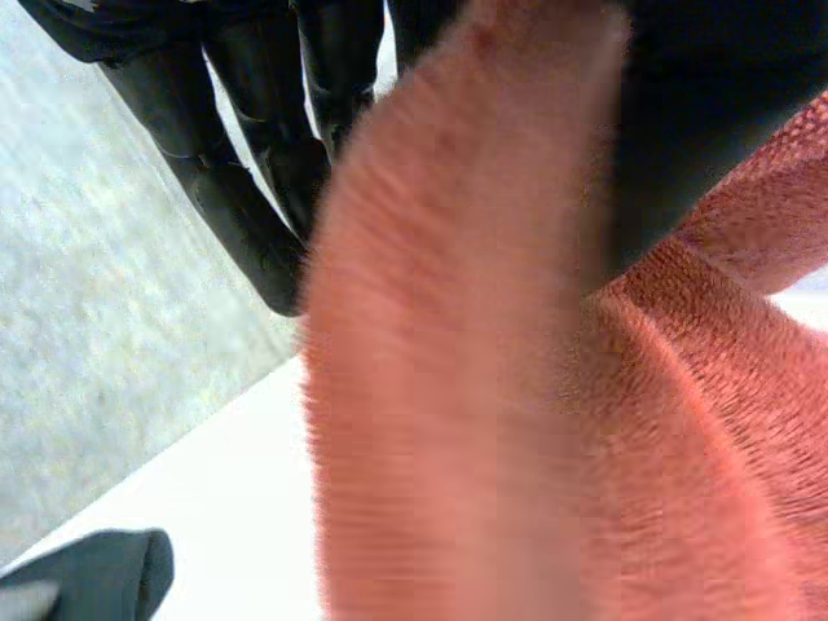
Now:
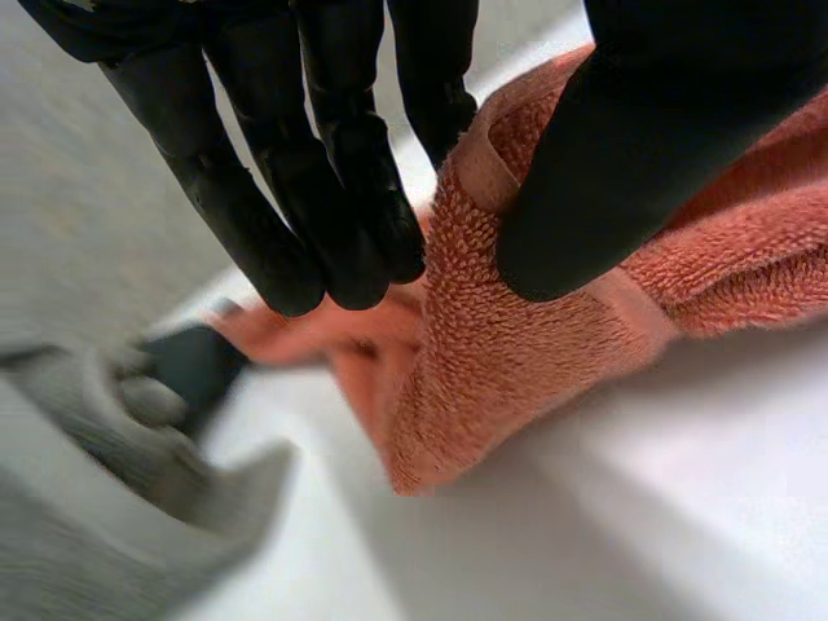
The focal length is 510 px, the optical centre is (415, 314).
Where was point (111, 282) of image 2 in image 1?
[24, 481]
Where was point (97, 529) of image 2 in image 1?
out of view
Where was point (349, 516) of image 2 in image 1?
out of view
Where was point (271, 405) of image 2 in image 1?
out of view
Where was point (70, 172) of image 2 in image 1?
[1, 378]
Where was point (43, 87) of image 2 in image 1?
out of view
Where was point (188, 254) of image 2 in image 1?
[110, 448]
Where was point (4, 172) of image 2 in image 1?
out of view
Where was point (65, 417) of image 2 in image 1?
out of view
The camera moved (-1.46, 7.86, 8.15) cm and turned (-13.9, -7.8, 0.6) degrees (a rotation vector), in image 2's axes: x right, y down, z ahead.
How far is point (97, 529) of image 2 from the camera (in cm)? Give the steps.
In image 1: out of view, so can't triangulate
Depth: about 19.5 cm
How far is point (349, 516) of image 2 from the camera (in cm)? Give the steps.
In image 1: out of view, so can't triangulate
Depth: about 22.3 cm
